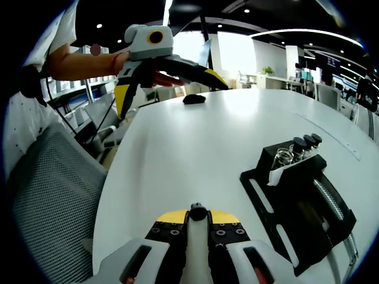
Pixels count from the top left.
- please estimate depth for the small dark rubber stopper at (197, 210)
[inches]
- Close to 4.7 in.
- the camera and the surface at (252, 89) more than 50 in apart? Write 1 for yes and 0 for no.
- 0
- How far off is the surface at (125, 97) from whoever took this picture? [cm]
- Estimated at 11.8 cm.
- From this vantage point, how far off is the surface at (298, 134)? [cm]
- Around 22.4 cm.
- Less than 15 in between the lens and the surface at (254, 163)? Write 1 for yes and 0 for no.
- 1
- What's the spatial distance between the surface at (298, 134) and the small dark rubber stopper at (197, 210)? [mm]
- ~286 mm
